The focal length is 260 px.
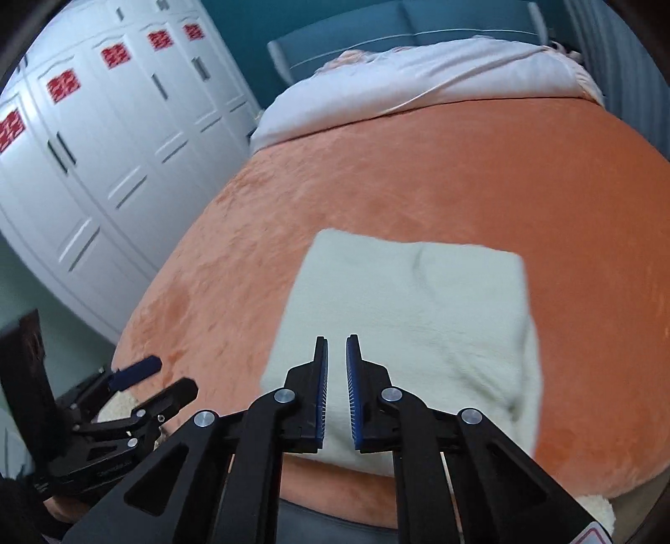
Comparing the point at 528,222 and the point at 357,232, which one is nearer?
the point at 528,222

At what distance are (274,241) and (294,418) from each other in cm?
42.1

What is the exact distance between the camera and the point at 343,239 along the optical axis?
11.95 inches

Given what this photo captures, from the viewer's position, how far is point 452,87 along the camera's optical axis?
2.143 feet

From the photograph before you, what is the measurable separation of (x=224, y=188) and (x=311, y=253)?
27.29 inches

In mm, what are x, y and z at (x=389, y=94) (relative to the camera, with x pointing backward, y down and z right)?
(-722, -656, 190)

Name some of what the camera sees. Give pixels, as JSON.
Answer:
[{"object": "cream knit garment", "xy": [410, 301]}]

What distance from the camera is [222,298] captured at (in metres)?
0.410

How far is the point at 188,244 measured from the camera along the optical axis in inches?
24.63

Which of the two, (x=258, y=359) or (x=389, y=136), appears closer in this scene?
(x=258, y=359)

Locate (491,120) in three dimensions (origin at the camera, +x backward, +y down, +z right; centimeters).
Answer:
(-51.3, -44.6, 43.3)

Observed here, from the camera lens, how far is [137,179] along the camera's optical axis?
956 mm

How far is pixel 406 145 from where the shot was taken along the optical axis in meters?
0.537

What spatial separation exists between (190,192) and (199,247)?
98.4cm

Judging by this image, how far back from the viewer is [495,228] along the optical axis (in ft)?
0.959

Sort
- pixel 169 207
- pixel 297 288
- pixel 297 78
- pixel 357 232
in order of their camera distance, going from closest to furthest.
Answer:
pixel 297 288 < pixel 357 232 < pixel 169 207 < pixel 297 78

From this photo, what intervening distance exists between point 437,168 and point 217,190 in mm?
1469

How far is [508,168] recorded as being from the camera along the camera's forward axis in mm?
361
